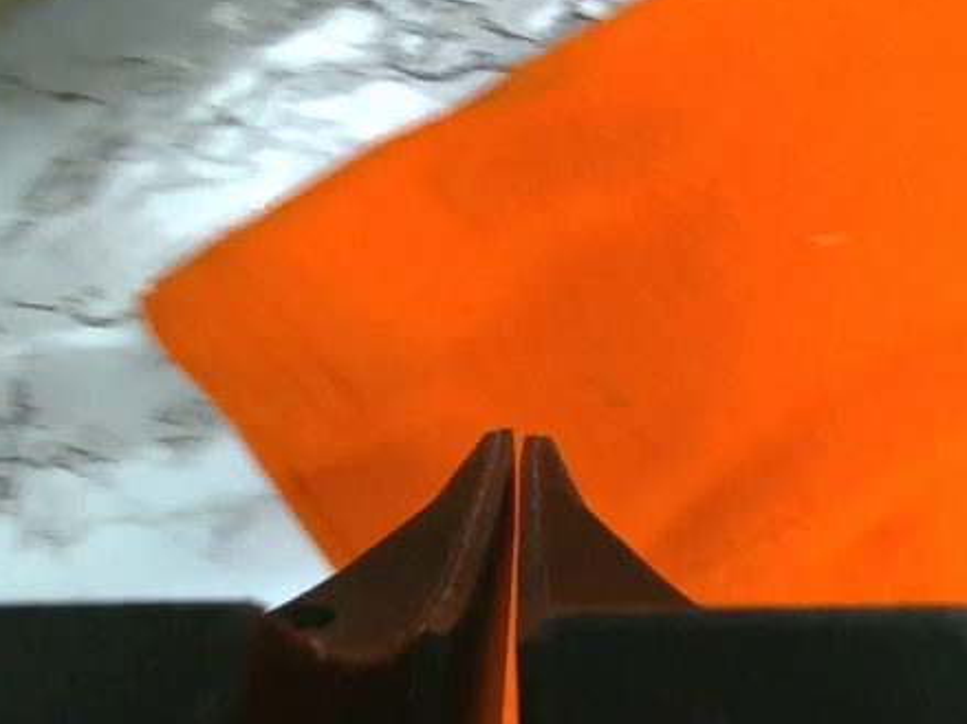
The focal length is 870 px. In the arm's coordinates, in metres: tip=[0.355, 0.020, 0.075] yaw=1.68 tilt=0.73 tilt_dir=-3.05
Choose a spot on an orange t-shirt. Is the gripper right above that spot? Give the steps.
Orange t-shirt: pixel (833, 247)
Spot straight below the gripper: (523, 393)
Gap right in the picture ≈ 0.070 m
Gap up in the picture ≈ 0.035 m
Picture right, in the arm's axes = (cos(yaw), sin(yaw)) = (cos(1.68), sin(1.68)) = (-0.109, 0.994)
Picture up, in the arm's axes = (-sin(yaw), cos(yaw)) = (-0.994, -0.109)
Move = gap right * picture right + gap up * picture up = 0.070 * (-0.109, 0.994) + 0.035 * (-0.994, -0.109) = (-0.042, 0.066) m
Goal = tip + move = (0.355, 0.020) + (-0.042, 0.066) = (0.313, 0.086) m
Length of the move = sqrt((-0.042)^2 + 0.066^2) = 0.078 m
Lined up (within 0.02 m)? 0.078 >= 0.02, so no
